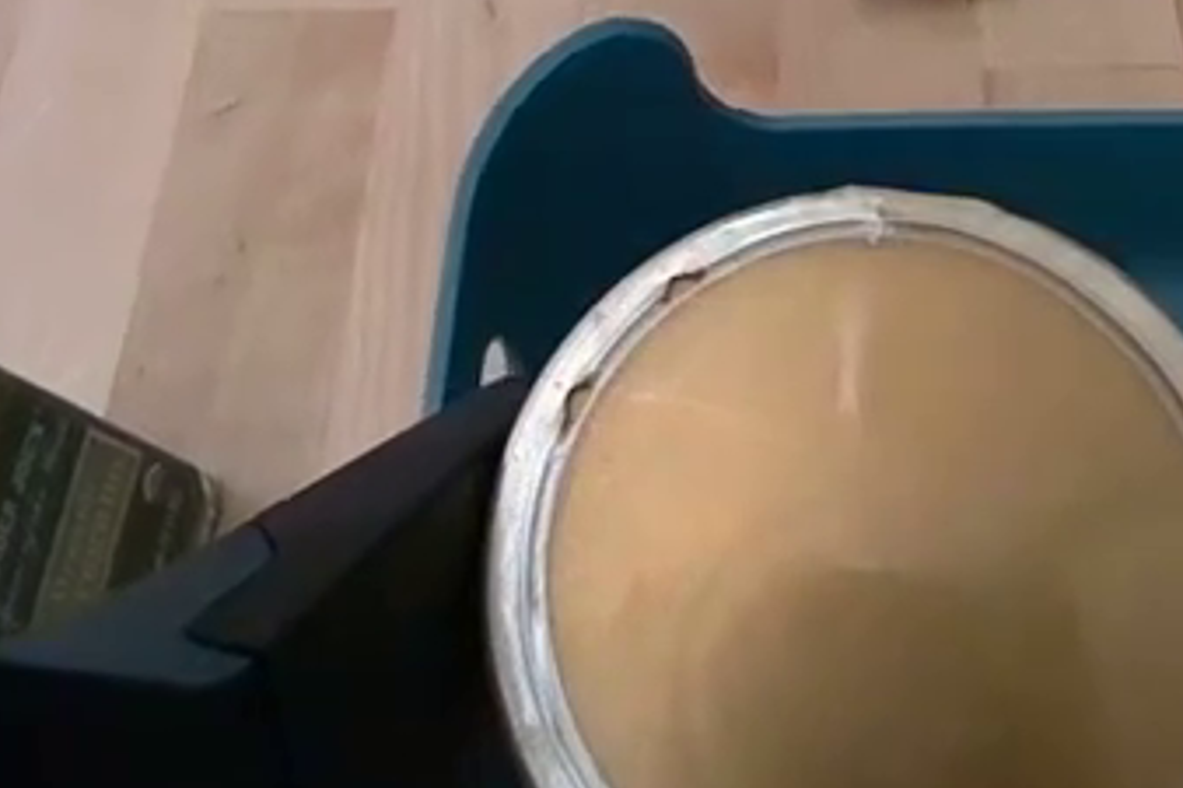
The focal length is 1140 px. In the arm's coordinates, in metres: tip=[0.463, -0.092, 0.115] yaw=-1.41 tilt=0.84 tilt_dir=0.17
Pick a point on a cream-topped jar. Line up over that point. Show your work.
Cream-topped jar: pixel (887, 541)
Going straight down, the gripper lands at: (852, 443)
Gap right in the image: about 0.001 m
Gap up in the image: about -0.015 m
Image right, in the arm's axes = (cos(yaw), sin(yaw)) = (cos(-1.41), sin(-1.41)) = (0.160, -0.987)
Image up, in the arm's axes = (-sin(yaw), cos(yaw)) = (0.987, 0.160)
Move = gap right * image right + gap up * image up = 0.001 * (0.160, -0.987) + (-0.015) * (0.987, 0.160) = (-0.015, -0.003) m
Target = tip + move = (0.463, -0.092) + (-0.015, -0.003) = (0.448, -0.095) m
Length of the move = sqrt((-0.015)^2 + (-0.003)^2) = 0.015 m
Lined up before the move (within 0.02 m)? 0.015 < 0.02, so yes
